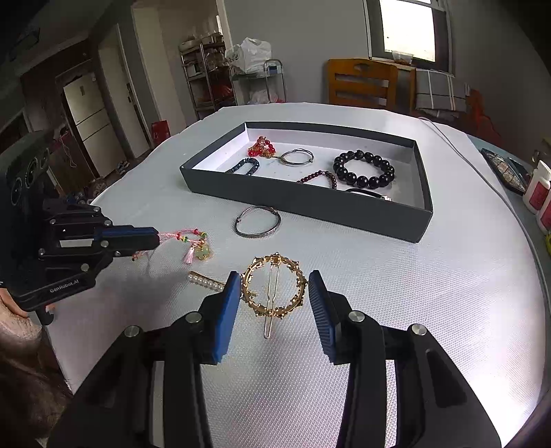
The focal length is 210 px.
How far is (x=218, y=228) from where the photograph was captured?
0.225m

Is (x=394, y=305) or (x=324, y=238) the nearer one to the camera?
(x=394, y=305)

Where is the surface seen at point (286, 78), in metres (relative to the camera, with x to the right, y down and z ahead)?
(0.083, -0.942, 1.116)

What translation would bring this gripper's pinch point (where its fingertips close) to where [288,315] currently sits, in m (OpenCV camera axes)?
(0.011, 0.030, 0.018)

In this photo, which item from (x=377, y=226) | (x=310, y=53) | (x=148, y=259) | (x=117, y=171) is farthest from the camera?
(x=117, y=171)

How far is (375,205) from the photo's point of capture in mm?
167

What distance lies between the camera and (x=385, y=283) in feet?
0.497

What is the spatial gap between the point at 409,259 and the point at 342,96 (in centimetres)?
121.6

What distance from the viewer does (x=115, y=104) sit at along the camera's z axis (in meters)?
2.052

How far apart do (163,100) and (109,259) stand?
2.492 meters

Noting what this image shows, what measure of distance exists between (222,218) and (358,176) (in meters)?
0.176

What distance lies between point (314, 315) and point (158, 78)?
103.11 inches

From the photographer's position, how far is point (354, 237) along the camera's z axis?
0.190 m

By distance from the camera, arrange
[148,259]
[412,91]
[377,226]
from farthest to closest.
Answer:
[412,91] > [148,259] > [377,226]

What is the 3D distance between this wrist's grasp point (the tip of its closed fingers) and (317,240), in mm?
81

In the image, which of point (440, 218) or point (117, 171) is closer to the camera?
point (440, 218)

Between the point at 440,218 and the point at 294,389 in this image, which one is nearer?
the point at 294,389

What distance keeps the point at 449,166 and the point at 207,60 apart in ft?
8.456

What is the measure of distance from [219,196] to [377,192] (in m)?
0.195

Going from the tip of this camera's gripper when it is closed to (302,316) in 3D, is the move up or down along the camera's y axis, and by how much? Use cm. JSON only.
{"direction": "down", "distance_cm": 3.0}

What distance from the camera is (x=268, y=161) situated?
0.308 metres

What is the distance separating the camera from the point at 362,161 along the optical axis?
280 mm

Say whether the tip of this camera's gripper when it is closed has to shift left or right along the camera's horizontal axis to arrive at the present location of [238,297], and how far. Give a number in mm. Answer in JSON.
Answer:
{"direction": "left", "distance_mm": 20}

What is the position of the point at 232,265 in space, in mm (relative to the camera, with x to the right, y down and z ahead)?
(-36, 36, 187)

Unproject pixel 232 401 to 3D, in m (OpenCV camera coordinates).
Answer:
(-0.027, 0.118, 0.103)

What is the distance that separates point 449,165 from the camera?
0.852ft

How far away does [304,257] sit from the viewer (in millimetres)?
183
